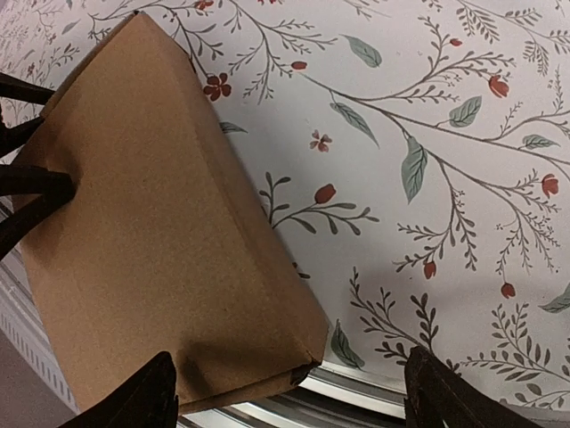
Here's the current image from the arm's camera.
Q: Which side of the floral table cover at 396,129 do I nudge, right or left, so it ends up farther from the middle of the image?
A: left
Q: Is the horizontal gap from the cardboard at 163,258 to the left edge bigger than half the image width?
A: no
